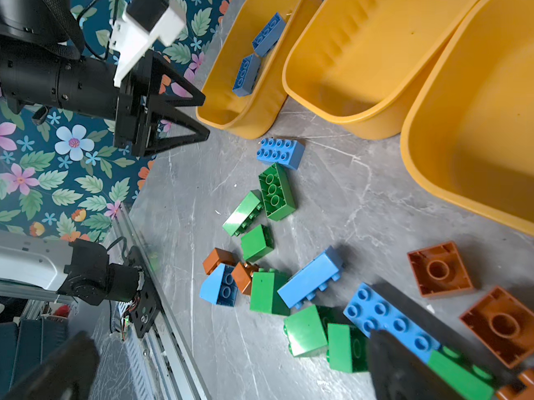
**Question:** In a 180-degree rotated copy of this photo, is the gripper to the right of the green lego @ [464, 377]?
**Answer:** Yes.

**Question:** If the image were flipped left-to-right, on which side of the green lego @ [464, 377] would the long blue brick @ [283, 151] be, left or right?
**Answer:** Right.

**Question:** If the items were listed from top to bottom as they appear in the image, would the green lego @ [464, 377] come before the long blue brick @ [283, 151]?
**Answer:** No.

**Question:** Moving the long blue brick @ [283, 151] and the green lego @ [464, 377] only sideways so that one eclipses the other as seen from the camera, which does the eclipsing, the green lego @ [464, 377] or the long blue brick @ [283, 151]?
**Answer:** The green lego.

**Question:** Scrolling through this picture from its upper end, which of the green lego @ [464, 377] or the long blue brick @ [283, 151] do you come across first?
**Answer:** The long blue brick.

